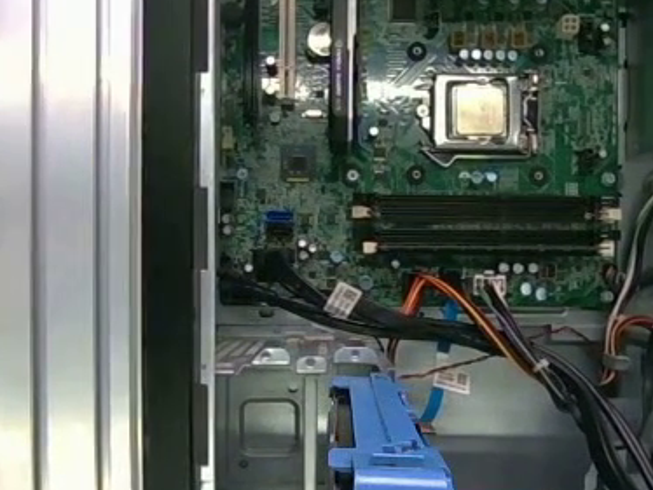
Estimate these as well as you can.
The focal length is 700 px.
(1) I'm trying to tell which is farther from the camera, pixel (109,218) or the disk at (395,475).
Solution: pixel (109,218)
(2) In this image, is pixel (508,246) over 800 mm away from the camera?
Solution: no
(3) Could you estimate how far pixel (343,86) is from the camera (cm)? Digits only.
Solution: 36.1
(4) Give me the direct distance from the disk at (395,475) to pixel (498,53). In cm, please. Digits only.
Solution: 35.5
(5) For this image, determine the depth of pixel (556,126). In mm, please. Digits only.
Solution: 430
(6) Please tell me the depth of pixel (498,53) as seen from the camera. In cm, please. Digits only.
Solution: 42.9
